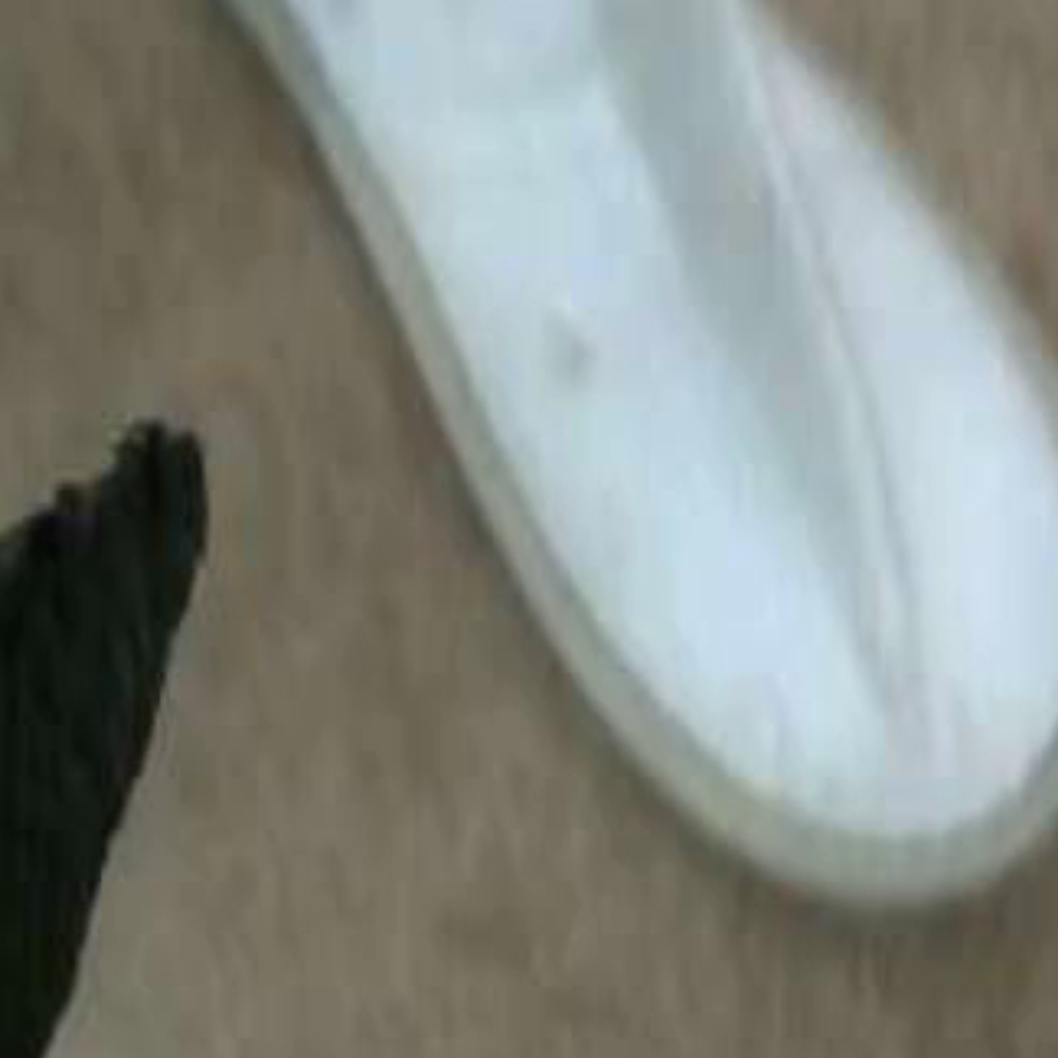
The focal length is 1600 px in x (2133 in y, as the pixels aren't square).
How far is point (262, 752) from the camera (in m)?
0.281
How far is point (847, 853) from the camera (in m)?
0.277
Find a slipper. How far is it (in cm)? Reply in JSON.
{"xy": [755, 413], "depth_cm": 29.4}
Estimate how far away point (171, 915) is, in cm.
26.8
